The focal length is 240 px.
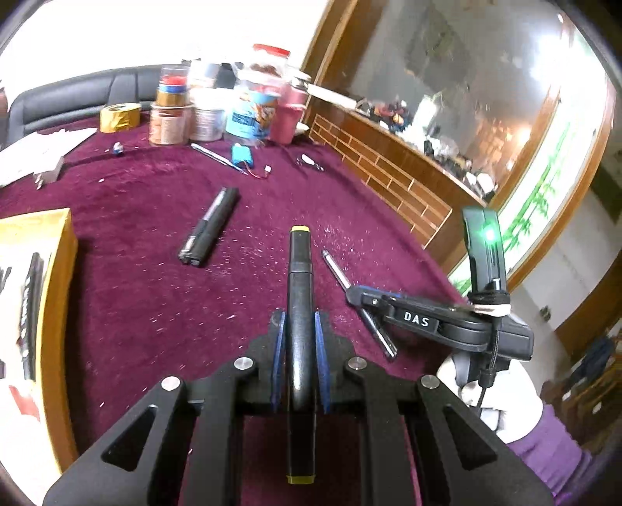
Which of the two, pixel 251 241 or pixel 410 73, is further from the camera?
pixel 410 73

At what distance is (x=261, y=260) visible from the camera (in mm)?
259

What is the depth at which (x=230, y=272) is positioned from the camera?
0.764ft

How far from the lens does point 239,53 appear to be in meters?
1.204

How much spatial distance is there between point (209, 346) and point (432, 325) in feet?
0.541

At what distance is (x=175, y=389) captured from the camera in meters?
0.060

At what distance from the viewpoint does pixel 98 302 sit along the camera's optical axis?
0.497ft

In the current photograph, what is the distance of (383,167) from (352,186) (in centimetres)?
63.5

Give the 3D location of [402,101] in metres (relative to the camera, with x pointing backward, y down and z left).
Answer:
(-1.008, -0.827, -0.553)

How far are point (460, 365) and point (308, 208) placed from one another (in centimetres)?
29.9

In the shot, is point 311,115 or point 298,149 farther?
point 311,115

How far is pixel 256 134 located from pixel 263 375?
480 millimetres

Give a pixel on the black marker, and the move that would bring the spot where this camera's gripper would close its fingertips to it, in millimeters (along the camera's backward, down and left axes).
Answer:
(299, 280), offset (5, -21, 0)

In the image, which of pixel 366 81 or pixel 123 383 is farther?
pixel 366 81

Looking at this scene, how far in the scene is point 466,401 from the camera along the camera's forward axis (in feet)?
0.428

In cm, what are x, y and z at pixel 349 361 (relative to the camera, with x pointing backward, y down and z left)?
(-8.0, 3.9, -1.8)

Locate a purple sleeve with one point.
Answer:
(552, 448)

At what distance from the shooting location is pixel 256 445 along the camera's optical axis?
0.128 m

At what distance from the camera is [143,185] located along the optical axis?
0.913 ft
